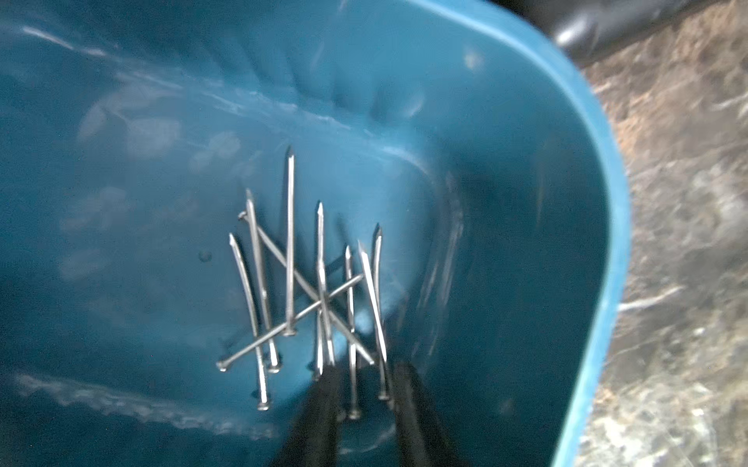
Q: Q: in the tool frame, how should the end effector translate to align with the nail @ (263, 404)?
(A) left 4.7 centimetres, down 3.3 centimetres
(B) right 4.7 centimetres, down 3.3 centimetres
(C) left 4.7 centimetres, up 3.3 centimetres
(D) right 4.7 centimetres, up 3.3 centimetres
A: A
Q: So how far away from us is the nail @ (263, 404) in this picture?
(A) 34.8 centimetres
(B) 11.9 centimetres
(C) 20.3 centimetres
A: B
